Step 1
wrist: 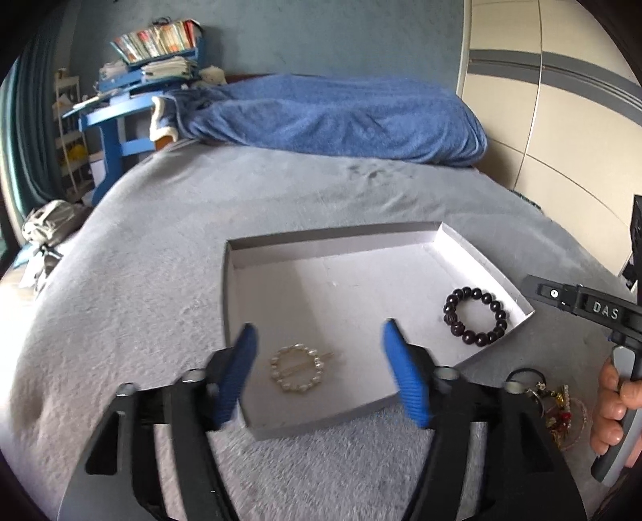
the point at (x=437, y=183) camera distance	637 mm
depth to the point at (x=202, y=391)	67 mm
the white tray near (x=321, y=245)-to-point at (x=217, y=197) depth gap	133 mm
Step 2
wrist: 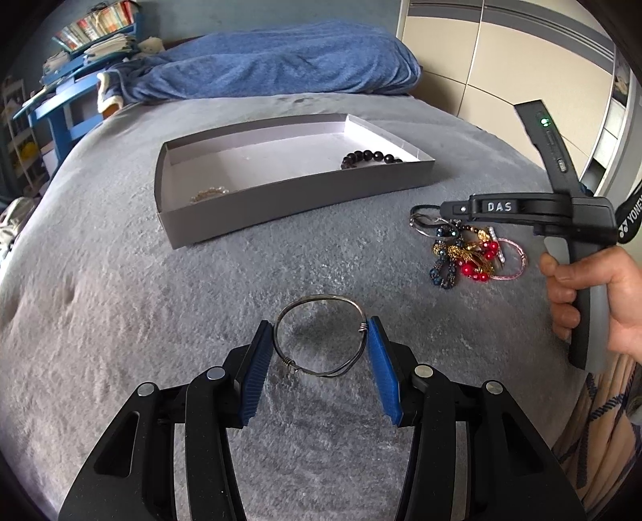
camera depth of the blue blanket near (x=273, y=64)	714 mm
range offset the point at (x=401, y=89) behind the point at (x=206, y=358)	748 mm
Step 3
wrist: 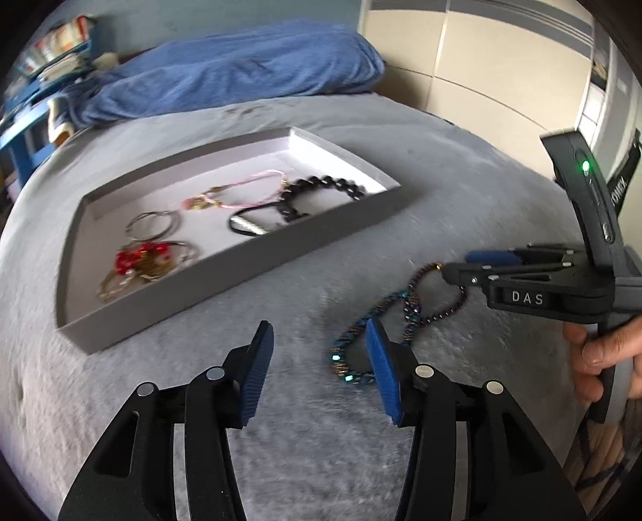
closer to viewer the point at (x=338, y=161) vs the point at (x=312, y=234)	The point at (x=312, y=234)
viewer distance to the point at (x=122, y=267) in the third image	145 mm
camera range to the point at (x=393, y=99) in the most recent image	1416 mm
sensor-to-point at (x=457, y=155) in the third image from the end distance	833 mm
